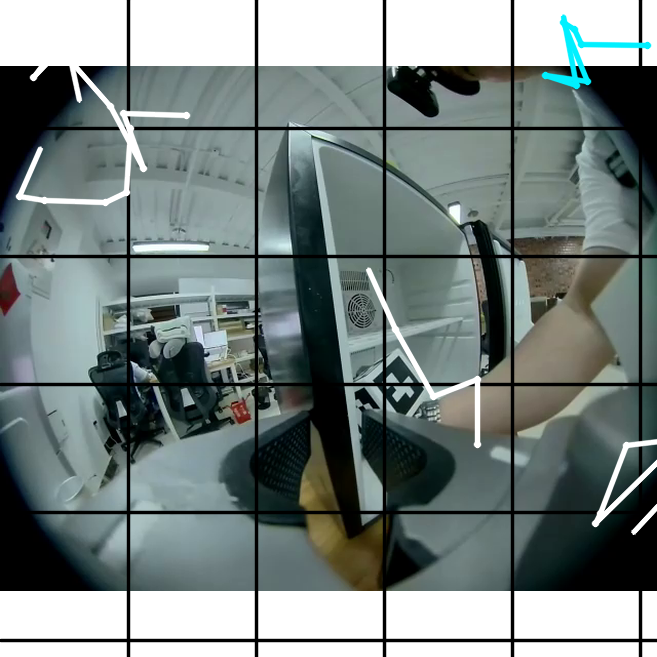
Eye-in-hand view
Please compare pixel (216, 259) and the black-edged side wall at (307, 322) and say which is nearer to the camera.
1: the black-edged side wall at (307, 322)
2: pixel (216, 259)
1

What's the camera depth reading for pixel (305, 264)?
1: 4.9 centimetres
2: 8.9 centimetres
2

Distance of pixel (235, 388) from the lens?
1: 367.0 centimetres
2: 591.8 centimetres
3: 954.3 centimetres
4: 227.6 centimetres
4

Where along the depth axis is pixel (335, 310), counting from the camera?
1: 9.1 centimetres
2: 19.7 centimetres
1

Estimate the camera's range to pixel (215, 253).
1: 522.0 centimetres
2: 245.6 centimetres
2

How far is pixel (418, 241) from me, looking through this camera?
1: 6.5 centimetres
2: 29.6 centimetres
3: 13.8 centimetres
2

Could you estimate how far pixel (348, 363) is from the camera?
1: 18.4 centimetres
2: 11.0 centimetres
2

